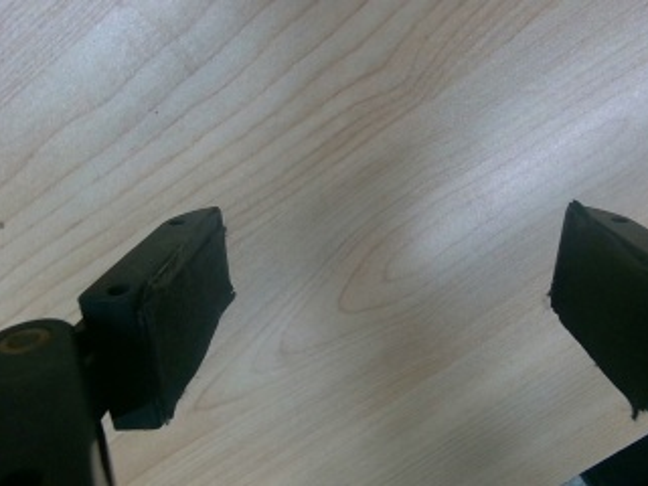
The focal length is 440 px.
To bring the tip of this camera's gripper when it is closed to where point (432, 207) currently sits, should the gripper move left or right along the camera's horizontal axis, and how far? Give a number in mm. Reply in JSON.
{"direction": "right", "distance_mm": 26}

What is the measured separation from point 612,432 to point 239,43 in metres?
0.219

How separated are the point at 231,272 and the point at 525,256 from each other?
0.113m

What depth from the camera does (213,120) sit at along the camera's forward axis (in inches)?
6.20

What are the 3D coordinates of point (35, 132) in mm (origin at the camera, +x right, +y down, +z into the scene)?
(-101, -39, 163)

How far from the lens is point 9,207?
17.0 centimetres

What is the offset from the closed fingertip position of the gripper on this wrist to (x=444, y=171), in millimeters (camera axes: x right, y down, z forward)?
(30, -22, 50)

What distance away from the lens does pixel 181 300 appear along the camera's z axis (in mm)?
85

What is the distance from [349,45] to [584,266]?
0.104 metres

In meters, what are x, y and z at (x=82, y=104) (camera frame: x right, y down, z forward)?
(-0.083, -0.048, 0.159)

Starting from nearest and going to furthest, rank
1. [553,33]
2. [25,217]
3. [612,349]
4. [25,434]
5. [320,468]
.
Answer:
1. [25,434]
2. [612,349]
3. [553,33]
4. [25,217]
5. [320,468]

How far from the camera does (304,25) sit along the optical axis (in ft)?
0.483

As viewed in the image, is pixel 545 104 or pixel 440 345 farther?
pixel 440 345

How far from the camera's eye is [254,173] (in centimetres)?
16.1

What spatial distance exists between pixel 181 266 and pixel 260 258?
0.274ft

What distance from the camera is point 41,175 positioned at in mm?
166

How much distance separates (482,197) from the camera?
0.521ft

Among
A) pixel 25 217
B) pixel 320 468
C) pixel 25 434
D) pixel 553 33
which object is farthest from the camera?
pixel 320 468

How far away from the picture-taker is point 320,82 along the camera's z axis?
152mm

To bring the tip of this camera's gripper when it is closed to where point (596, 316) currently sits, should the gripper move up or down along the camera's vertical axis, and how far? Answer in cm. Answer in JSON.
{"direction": "down", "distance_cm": 2.0}

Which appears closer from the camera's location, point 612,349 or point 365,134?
point 612,349

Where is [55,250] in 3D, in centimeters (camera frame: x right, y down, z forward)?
(-10.0, 0.3, 17.4)

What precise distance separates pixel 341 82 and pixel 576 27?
82 mm

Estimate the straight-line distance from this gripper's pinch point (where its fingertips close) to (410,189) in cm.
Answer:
5.7

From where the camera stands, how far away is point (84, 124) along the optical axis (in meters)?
0.161

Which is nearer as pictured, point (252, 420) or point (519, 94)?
point (519, 94)

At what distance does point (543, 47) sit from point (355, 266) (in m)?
0.102
